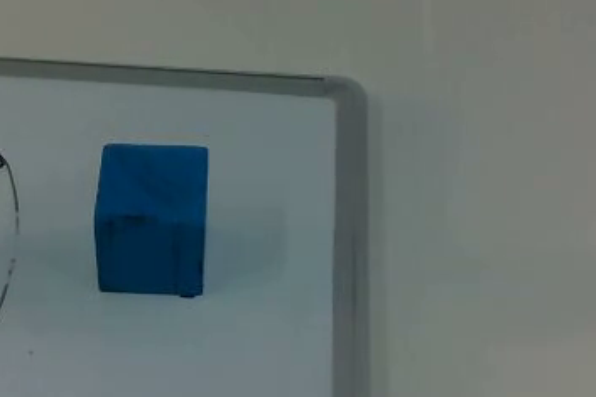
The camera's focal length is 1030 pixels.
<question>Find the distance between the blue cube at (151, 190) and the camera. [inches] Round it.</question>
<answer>18 inches.</answer>
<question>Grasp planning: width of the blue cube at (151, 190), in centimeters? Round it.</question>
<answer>5 centimeters.</answer>
